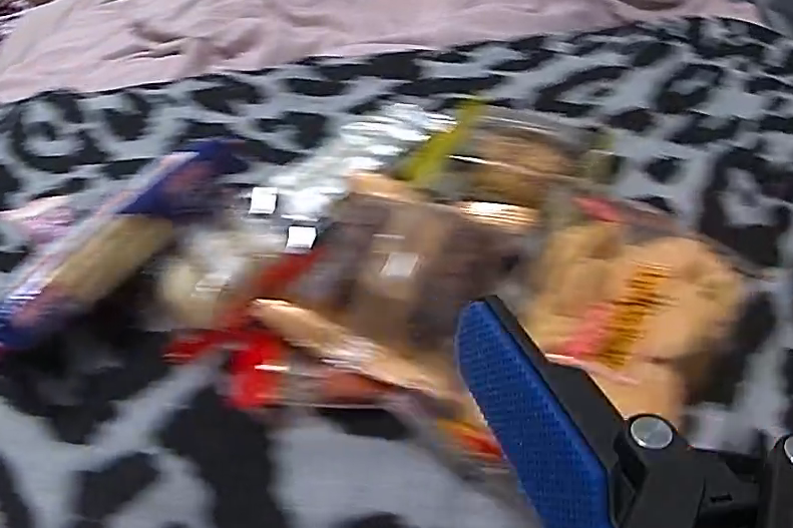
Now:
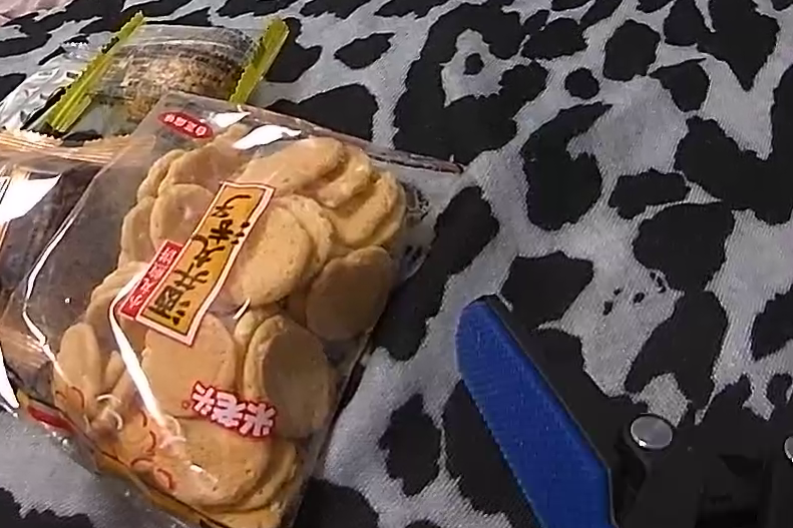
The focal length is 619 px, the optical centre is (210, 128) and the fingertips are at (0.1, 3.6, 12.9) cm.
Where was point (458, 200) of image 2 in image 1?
[753, 300]
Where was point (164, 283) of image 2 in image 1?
[601, 335]
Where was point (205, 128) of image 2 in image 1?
[611, 214]
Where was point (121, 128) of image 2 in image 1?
[469, 193]
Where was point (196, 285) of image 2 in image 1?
[632, 339]
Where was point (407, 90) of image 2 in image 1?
[705, 209]
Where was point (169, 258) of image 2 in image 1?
[599, 316]
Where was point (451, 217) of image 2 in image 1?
[749, 312]
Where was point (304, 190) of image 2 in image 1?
[688, 277]
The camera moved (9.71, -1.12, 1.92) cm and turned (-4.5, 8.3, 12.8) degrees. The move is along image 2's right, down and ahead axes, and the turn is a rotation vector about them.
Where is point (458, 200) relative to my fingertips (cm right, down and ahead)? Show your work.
Match in image 1: (753, 300)
Lens distortion: too large to triangulate
Depth ≈ 13.8 cm
Right of the camera ≈ 5.9 cm
Down from the camera ≈ 1.7 cm
From the fingertips = (right, down, depth) - fingertips = (5.9, 1.7, 13.8) - (0.1, 3.6, 12.9) = (5.8, -1.9, 0.9) cm
Between the fingers? no
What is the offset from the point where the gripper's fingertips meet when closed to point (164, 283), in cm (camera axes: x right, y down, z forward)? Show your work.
Match in image 1: (601, 335)
Lens distortion: too large to triangulate
Depth ≈ 12.6 cm
Right of the camera = (x - centre x) · depth / focal length = (164 - 210) · 12.6 / 619 = -0.9 cm
Down from the camera = (y - centre y) · depth / focal length = (283 - 128) · 12.6 / 619 = 3.2 cm
From the fingertips = (right, down, depth) - fingertips = (-0.9, 3.2, 12.6) - (0.1, 3.6, 12.9) = (-1.0, -0.4, -0.3) cm
Between the fingers? yes
